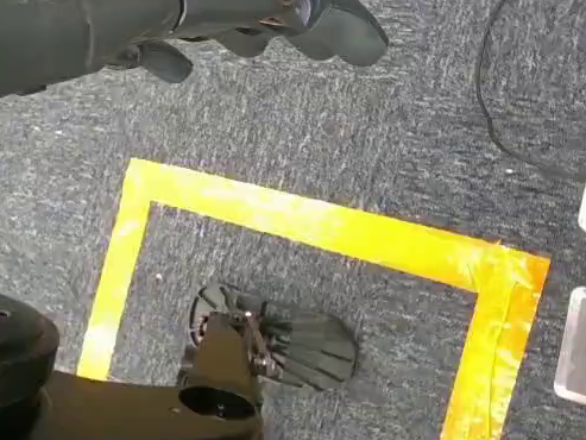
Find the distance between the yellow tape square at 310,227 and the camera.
Depth: 67.8 centimetres.
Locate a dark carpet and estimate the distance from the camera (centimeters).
407,114, 64.0 centimetres
